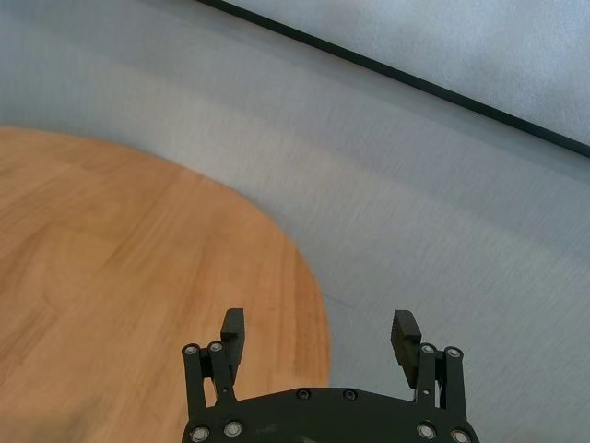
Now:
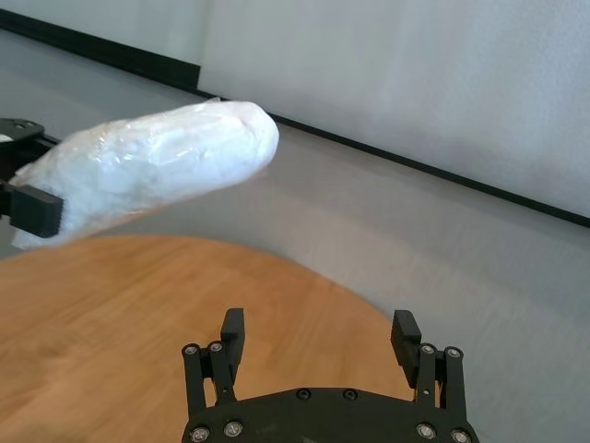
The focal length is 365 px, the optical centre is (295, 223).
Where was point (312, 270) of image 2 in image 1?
[176, 164]
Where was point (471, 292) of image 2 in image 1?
[341, 175]
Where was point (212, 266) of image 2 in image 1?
[41, 160]
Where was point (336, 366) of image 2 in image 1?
[196, 259]
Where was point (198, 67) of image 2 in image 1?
out of view
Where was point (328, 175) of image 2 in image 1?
[184, 46]
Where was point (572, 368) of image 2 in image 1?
[424, 239]
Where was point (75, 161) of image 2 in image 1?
out of view
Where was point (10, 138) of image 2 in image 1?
out of view
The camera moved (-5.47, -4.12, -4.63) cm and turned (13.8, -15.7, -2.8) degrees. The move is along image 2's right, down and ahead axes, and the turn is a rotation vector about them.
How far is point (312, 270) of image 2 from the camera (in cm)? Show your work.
In image 1: (176, 164)
Lens distortion: small
With the camera's turn undone = (176, 164) rotated by (-13.8, 15.7, 2.8) degrees = (282, 251)
Disparity in x = 282 − 312 = -30 px
Pixels from centre = 282 − 295 = -13 px
Depth = (focal length × move right − pixels from centre × move ahead) ÷ disparity = (365 × (-5.47) − (-13) × (-4.63)) ÷ (-30) = (-1996.55 − 60.19) ÷ (-30) = -2056.74 ÷ (-30) = 68.6 cm
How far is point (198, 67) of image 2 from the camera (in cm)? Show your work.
In image 1: out of view, so can't triangulate
Depth ≈ 72.7 cm
